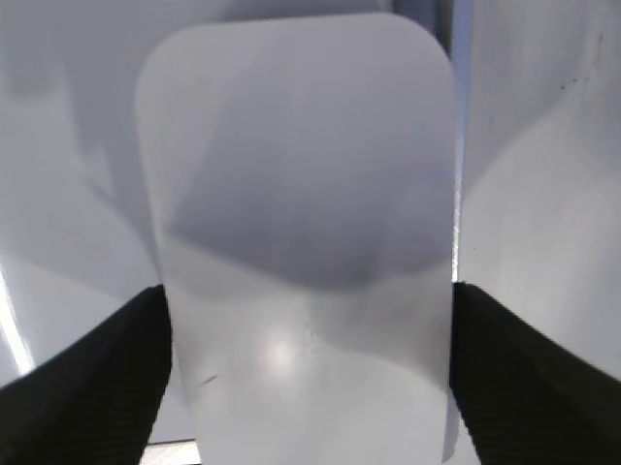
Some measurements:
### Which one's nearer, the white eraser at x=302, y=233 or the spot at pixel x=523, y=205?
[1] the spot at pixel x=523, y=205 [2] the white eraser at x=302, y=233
[2] the white eraser at x=302, y=233

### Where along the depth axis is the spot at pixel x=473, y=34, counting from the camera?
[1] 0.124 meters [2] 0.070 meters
[1] 0.124 meters

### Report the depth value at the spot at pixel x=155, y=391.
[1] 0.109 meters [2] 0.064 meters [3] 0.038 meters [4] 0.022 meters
[1] 0.109 meters

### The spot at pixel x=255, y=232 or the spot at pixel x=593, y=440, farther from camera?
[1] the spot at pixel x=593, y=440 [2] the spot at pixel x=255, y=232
[2] the spot at pixel x=255, y=232

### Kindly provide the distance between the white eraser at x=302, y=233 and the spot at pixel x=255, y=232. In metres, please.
0.010 meters

